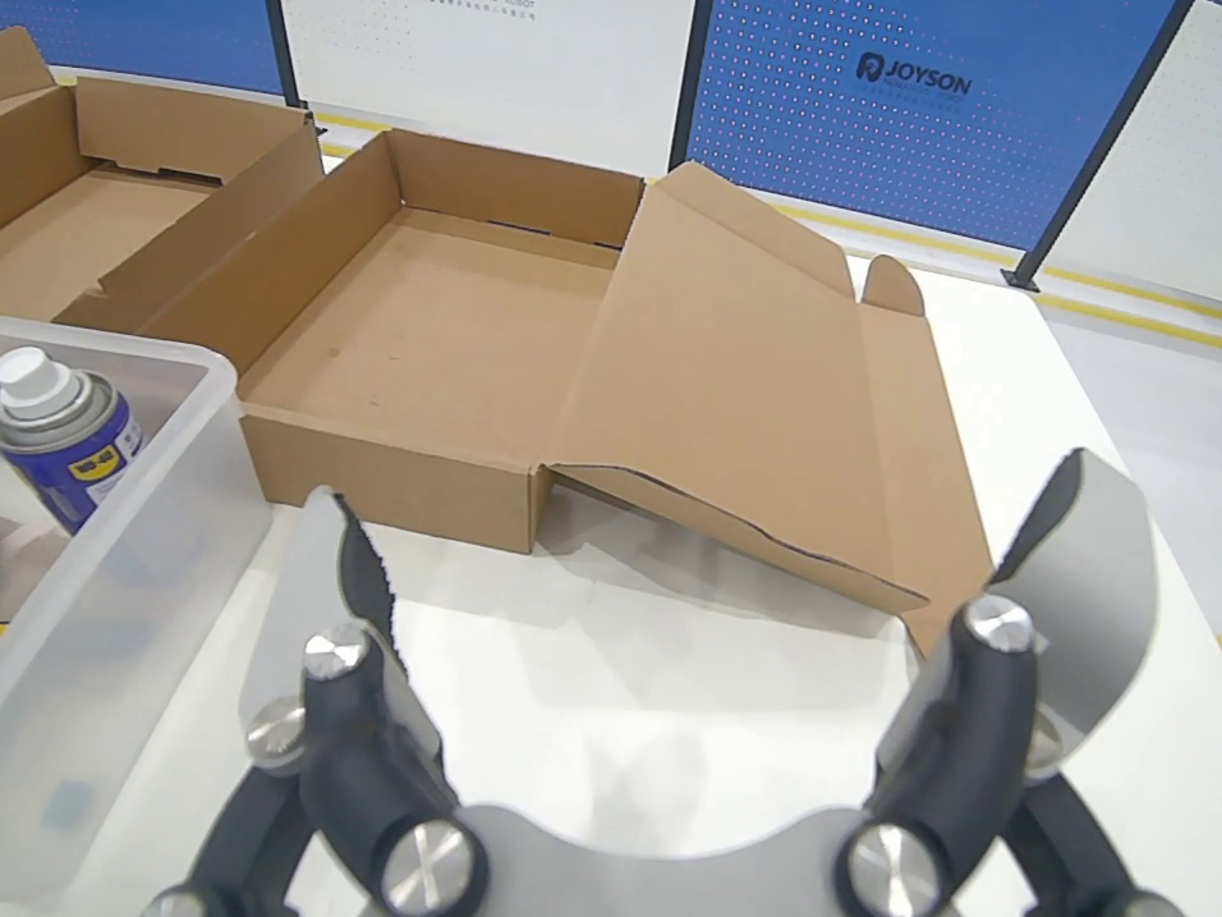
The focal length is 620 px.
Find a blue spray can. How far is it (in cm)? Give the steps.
Pixel: (64, 427)
Endpoints: (12, 465), (109, 383)
Span in pixels = √((109 - 12)² + (465 - 383)²) = 127 px
Real span ≈ 4.3 cm
Distance from the camera = focal length × real span / span in pixels = 620 × 4.3 / 127 = 21.0 cm
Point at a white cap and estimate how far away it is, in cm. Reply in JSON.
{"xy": [36, 385], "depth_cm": 20.0}
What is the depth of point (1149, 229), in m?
2.149
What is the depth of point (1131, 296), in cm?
236.7
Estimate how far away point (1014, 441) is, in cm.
44.4
